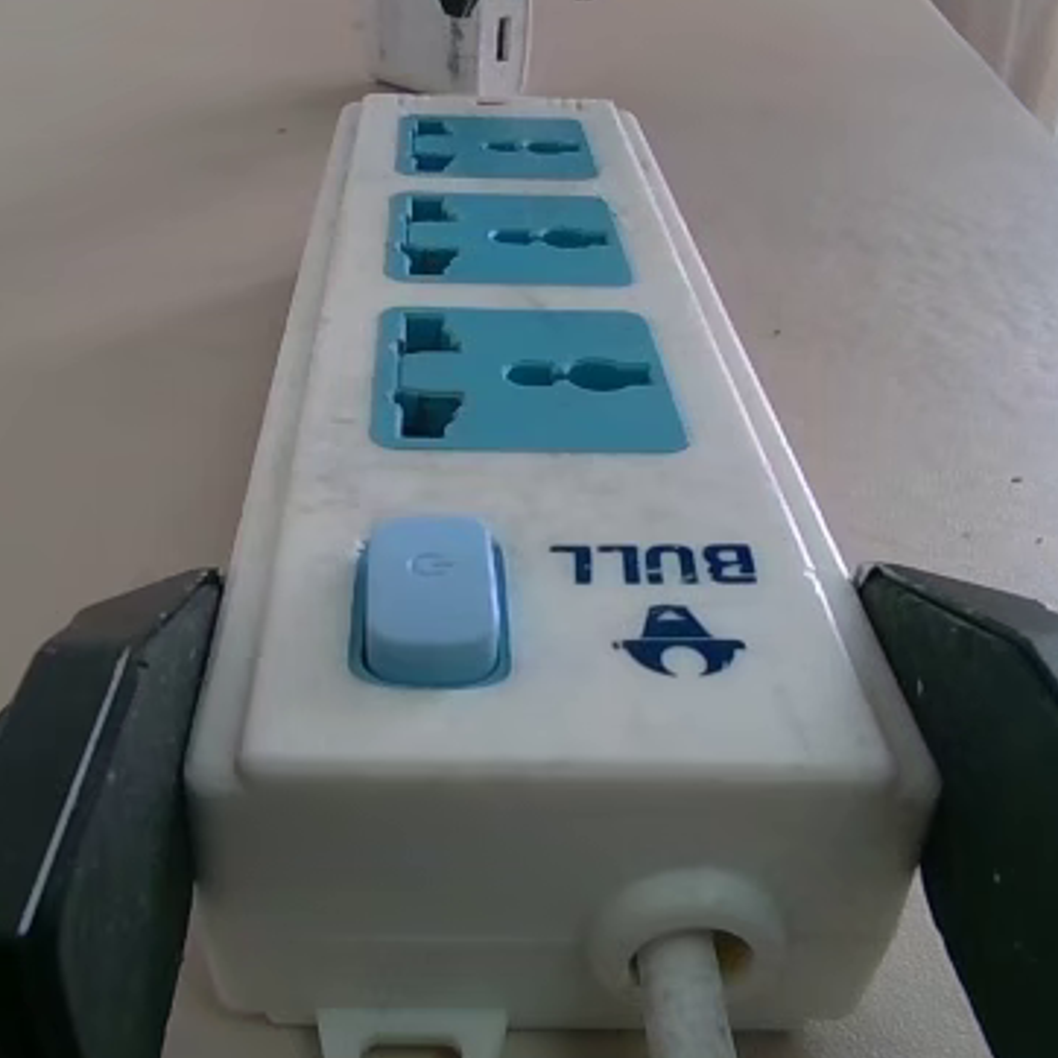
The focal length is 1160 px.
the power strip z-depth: 8.7 cm
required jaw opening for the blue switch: 1.1 cm
